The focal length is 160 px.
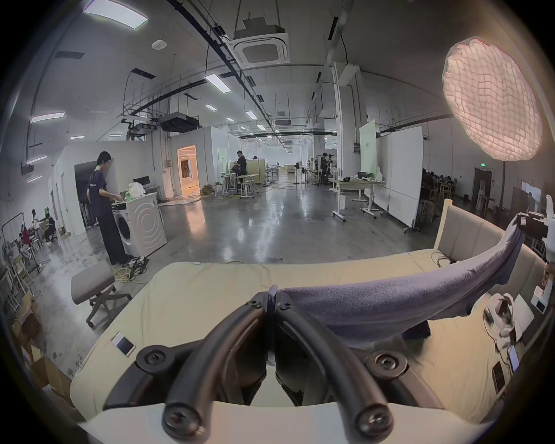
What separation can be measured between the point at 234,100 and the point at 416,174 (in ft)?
22.597

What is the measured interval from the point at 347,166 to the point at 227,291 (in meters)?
5.665

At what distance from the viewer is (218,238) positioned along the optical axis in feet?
7.987

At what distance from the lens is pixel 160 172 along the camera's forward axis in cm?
553.9

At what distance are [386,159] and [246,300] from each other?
3918 millimetres

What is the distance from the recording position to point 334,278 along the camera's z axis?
0.780 meters

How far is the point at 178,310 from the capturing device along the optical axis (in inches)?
22.99

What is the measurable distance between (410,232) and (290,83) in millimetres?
6602

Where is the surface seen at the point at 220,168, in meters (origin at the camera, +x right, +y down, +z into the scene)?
(-2.462, -2.338, 6.615)

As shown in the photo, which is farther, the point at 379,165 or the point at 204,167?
the point at 204,167

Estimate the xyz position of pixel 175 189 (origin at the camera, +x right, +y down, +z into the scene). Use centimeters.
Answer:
(-465.3, -150.3, 644.5)

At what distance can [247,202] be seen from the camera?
15.362 ft

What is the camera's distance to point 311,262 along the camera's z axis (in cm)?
174.4

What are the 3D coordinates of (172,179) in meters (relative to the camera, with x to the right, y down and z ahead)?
(-4.726, -1.957, 6.263)

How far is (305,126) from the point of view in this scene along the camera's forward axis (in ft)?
21.389

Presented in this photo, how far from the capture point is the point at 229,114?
20.113 feet

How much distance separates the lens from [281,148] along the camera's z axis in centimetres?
656.2

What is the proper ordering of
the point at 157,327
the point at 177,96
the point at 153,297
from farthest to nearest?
the point at 177,96
the point at 153,297
the point at 157,327

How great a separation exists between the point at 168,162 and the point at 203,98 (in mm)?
3124

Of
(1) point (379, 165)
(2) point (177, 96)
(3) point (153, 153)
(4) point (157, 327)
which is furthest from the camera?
(3) point (153, 153)

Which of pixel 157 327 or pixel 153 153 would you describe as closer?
pixel 157 327

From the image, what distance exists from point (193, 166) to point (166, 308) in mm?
7431

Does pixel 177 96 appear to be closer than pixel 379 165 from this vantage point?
No
